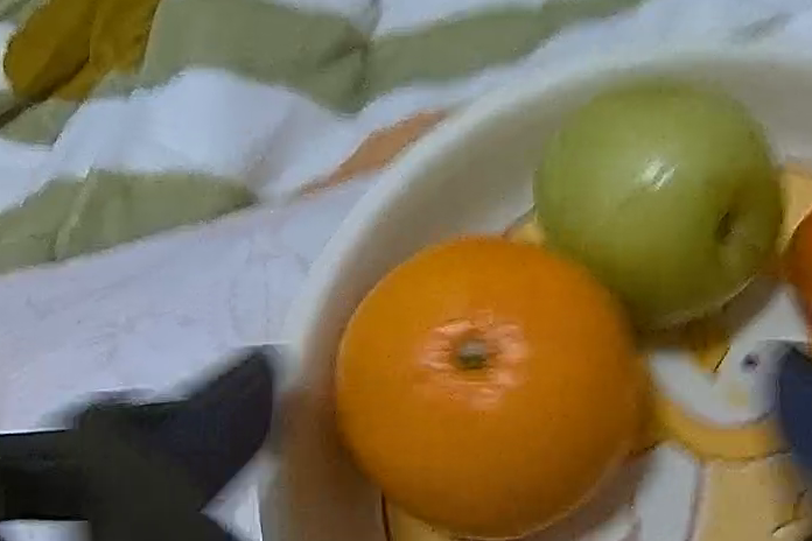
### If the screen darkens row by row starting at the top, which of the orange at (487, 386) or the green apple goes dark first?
the green apple

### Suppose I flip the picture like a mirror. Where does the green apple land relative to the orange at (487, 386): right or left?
left

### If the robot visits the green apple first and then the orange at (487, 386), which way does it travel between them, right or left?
left

